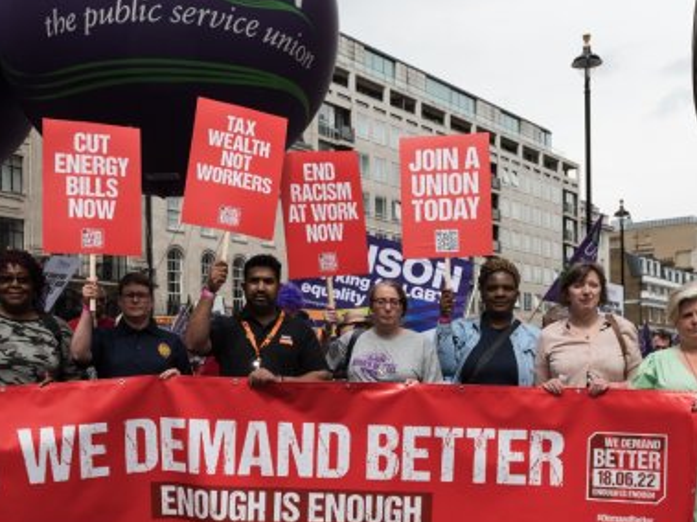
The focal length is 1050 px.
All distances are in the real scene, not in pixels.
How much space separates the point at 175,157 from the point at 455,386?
251cm

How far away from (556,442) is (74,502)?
244 cm

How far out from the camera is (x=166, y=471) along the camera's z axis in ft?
17.7

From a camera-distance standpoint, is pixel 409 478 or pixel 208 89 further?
pixel 208 89

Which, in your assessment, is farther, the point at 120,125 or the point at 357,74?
the point at 357,74

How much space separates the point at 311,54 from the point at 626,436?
3154 mm

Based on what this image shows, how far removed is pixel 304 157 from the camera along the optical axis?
22.1ft

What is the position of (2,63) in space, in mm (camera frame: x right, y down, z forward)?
(-2253, -1291, 6712)

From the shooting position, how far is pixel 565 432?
5.33 meters

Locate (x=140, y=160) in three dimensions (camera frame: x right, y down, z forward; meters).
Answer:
(-1.23, -0.60, 6.18)

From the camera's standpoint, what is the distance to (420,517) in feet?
17.6

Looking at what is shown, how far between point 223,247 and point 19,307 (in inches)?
46.8

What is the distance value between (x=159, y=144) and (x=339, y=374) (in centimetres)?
185

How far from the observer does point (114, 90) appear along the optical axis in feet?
20.6

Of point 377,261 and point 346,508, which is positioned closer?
point 346,508

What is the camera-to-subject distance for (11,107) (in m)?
7.58

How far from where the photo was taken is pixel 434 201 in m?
6.66

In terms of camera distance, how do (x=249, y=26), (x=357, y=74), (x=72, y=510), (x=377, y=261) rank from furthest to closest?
1. (x=357, y=74)
2. (x=377, y=261)
3. (x=249, y=26)
4. (x=72, y=510)

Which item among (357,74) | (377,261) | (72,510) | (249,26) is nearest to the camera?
(72,510)

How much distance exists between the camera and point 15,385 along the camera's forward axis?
17.4 ft

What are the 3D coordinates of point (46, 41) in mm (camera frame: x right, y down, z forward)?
(-1814, -1325, 6216)

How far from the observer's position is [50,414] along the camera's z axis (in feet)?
17.2

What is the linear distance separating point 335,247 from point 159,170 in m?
1.28
